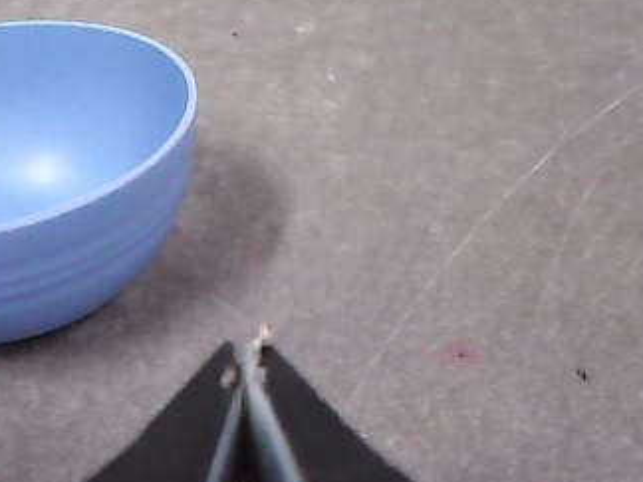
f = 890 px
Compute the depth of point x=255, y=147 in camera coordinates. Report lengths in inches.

about 16.1 in

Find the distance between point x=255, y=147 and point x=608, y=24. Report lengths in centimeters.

about 22.4 cm

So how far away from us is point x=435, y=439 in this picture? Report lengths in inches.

about 10.8 in

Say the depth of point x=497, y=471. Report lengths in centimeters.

about 26.6 cm

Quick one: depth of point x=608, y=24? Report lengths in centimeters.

about 50.3 cm

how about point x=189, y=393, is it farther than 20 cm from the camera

no

